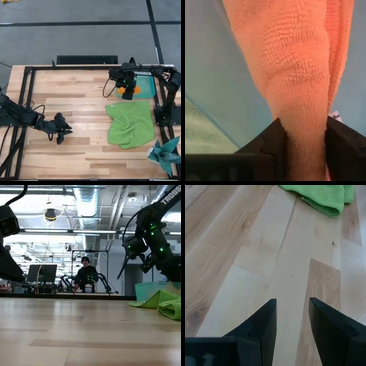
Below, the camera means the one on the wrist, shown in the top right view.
What is the vertical displacement of the rolled orange towel at pixel <296, 90> from the gripper axis in the end effector's frame? Measure in centimetres.
That's 2.6cm up, gripper frame.
What lateral offset separates the rolled orange towel at pixel <296, 90> from the gripper's fingertips? Measure in centimetres.
Something like 0.6cm to the left.
